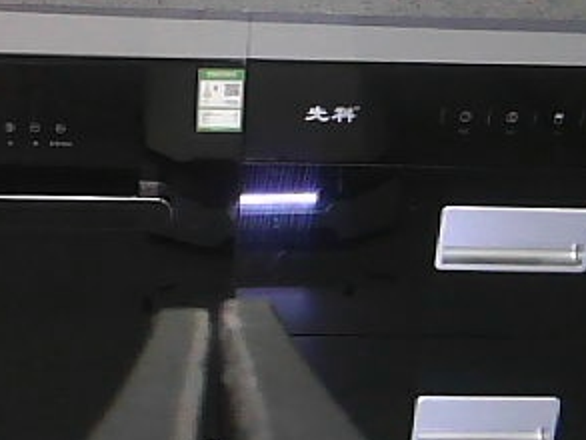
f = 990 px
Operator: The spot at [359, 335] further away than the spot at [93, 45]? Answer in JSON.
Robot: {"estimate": true}
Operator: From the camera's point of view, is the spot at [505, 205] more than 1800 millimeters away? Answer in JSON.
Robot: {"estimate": false}
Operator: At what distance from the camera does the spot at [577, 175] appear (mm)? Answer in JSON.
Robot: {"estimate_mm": 1040}
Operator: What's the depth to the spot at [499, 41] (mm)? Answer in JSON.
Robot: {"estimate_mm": 957}
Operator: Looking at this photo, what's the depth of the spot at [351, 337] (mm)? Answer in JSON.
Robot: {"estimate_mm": 1100}
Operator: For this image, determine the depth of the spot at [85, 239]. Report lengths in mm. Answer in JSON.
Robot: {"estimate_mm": 997}
